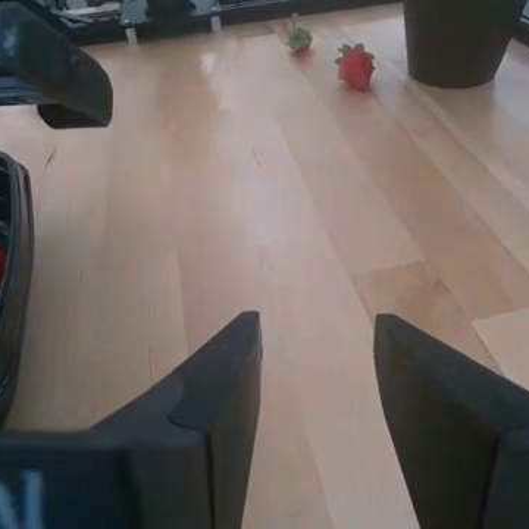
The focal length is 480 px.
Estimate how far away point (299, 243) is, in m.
0.290
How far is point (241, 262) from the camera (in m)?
0.281
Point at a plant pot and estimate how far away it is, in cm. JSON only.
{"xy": [459, 30], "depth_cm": 39.5}
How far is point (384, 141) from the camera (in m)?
0.371
